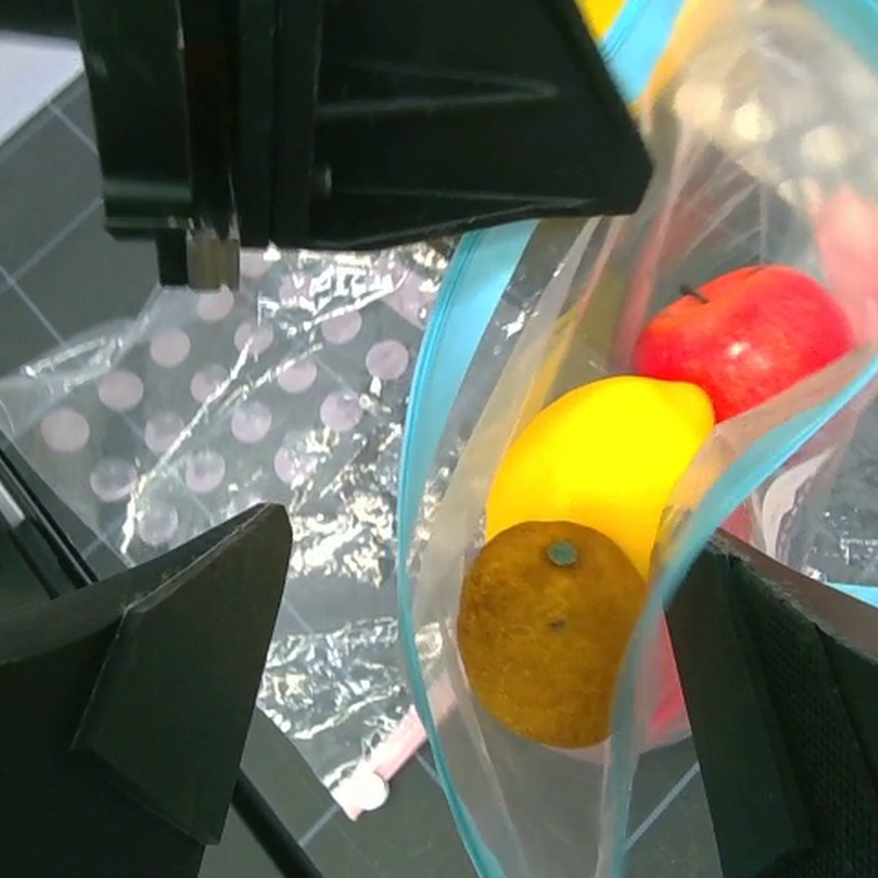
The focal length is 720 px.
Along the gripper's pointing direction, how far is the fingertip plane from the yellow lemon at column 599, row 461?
The along-axis distance from the fingertips to the yellow lemon at column 599, row 461 works out to 24 millimetres.
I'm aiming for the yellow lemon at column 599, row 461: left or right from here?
To reach the yellow lemon at column 599, row 461, the hand has to go right.
